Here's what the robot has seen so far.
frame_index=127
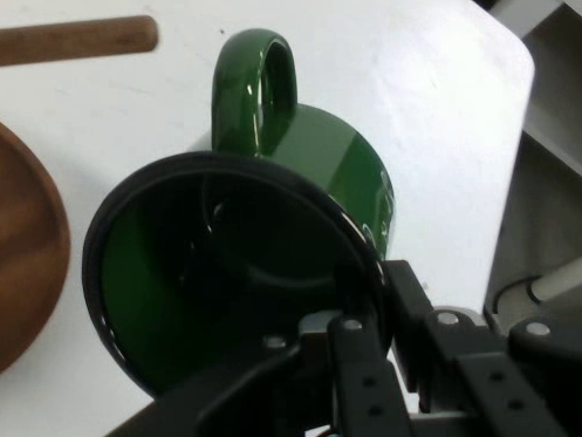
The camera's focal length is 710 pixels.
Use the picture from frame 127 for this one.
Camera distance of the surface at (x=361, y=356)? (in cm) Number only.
13
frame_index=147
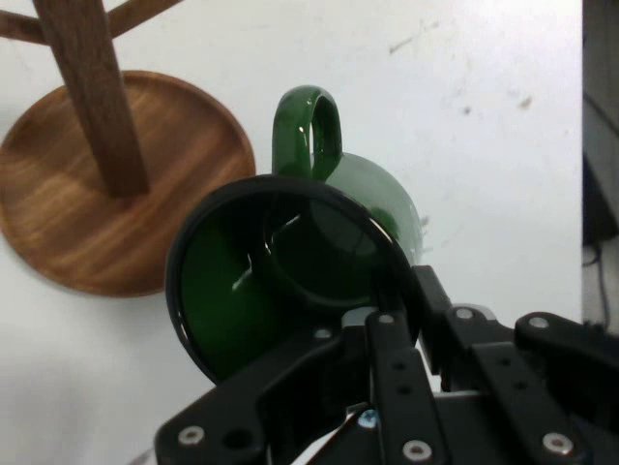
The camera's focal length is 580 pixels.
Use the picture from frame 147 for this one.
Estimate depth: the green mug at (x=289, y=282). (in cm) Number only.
24
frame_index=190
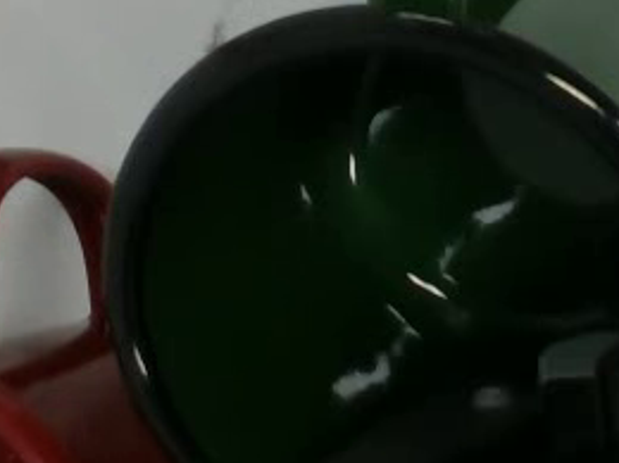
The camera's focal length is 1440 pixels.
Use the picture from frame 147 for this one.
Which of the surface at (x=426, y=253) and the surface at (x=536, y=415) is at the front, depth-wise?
surface at (x=536, y=415)
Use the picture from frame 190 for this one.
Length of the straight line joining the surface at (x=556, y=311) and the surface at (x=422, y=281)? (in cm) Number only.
2
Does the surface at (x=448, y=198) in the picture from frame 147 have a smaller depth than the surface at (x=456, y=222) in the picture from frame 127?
yes
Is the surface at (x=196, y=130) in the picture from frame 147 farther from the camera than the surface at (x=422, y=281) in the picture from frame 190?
yes
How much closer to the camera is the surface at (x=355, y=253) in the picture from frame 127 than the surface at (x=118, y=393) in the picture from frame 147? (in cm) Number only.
13
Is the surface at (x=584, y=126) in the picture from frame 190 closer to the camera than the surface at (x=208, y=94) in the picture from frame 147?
yes
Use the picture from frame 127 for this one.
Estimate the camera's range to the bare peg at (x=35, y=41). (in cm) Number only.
18
